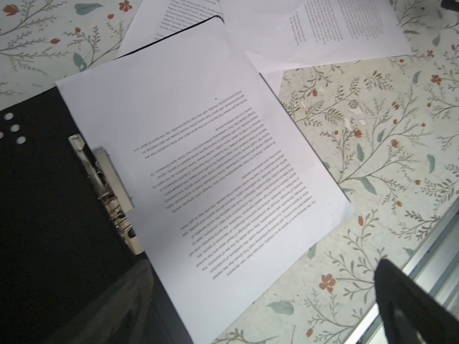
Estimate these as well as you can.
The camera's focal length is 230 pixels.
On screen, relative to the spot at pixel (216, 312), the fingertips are higher.
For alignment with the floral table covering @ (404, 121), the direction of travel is right.
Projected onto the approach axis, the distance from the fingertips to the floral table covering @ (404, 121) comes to 0.25 meters.
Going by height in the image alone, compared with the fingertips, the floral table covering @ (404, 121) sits higher.
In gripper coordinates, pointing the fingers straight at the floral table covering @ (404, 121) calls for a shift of 0.21 meters right and 0.04 meters down.
